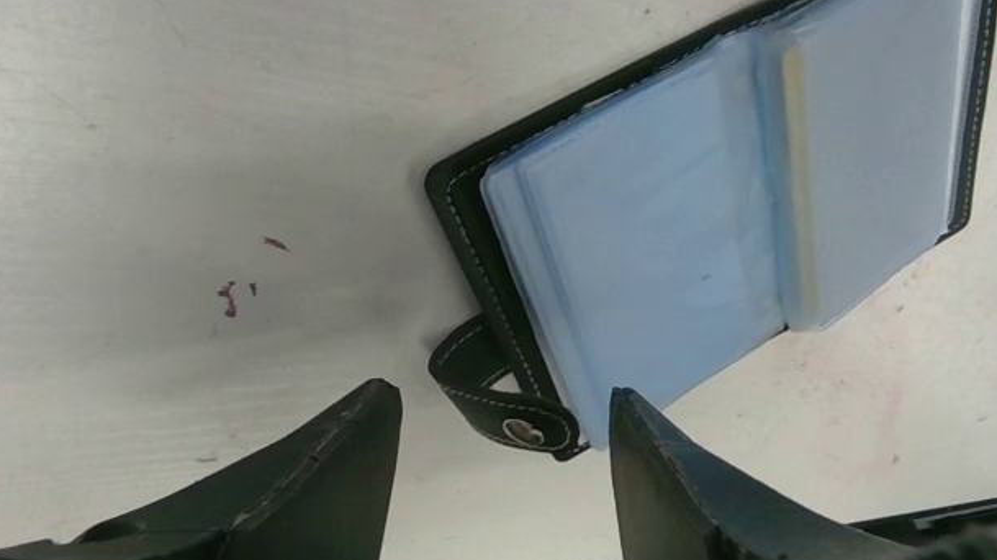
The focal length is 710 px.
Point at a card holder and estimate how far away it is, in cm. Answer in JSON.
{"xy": [685, 215], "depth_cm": 18.0}
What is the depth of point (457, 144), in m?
0.15
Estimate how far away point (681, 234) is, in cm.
18.2
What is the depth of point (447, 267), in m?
0.17
